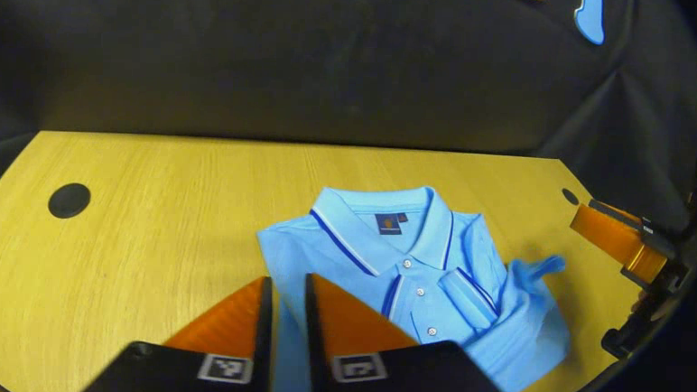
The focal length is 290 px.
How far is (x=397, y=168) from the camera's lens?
0.399 m

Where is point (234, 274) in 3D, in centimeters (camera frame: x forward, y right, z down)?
(21.6, -9.0, 7.5)

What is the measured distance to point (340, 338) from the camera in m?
0.089

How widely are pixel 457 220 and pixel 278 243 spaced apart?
213 millimetres

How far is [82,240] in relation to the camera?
173 mm

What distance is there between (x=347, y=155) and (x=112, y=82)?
314mm

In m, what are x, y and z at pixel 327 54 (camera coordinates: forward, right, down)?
(0.267, -0.017, -0.166)

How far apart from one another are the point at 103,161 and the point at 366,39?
0.337 meters

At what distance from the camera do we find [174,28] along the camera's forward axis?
18.9 cm

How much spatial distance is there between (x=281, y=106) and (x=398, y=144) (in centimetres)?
19.4

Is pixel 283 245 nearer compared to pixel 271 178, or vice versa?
pixel 283 245

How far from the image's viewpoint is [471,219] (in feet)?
1.113

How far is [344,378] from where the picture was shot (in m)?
0.065

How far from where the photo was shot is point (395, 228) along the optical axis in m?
0.313

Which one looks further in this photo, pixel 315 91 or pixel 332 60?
pixel 315 91

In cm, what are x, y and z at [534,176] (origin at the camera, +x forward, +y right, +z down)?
(49.7, 37.9, -2.9)

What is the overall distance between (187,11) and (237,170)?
0.201 meters

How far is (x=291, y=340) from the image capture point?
7.25 inches

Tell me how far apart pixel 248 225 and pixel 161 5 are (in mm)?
253

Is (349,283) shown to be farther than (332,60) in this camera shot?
No

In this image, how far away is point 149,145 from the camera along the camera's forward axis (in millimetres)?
281
